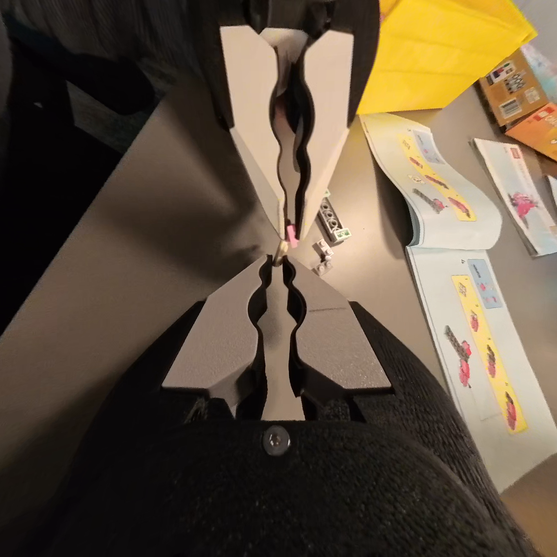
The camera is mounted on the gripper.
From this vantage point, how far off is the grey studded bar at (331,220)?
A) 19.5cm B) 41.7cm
A
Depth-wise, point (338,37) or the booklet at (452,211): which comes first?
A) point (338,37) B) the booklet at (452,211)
A
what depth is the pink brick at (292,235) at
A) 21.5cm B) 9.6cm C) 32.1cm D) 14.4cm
D
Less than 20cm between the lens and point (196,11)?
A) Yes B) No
A
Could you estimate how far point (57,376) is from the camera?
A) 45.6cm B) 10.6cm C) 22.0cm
B
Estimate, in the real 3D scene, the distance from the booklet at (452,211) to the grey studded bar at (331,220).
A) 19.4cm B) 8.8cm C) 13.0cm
C
